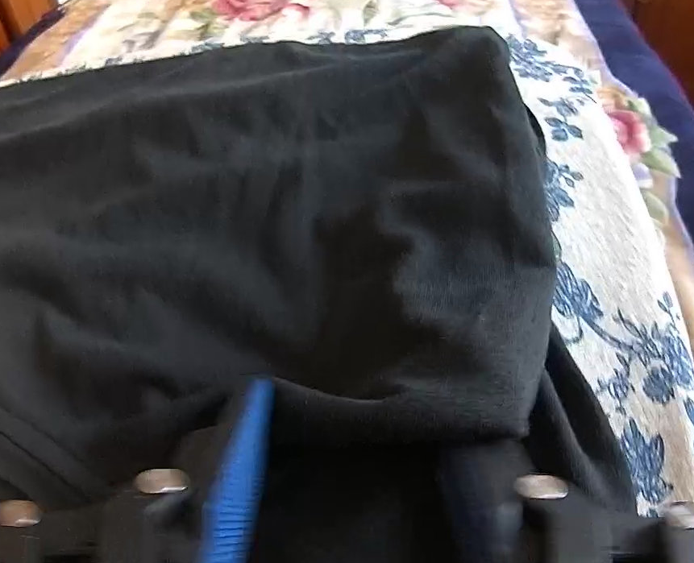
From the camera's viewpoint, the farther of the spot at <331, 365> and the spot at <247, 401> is the spot at <331, 365>.
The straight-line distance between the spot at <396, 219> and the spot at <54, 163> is 17 centimetres.
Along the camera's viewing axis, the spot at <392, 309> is 13 centimetres out.
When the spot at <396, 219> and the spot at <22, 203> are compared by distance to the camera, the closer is the spot at <396, 219>.
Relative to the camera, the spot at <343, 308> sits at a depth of 14 centimetres.
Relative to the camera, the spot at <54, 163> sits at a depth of 21 centimetres.
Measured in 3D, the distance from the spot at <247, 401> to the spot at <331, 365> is 4 centimetres.
